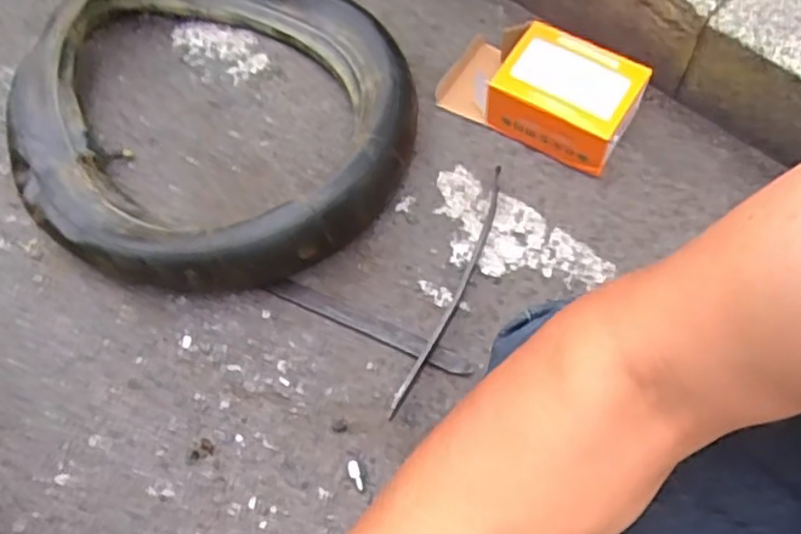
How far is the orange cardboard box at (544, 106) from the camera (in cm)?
77.9
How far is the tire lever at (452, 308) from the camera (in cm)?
70.6
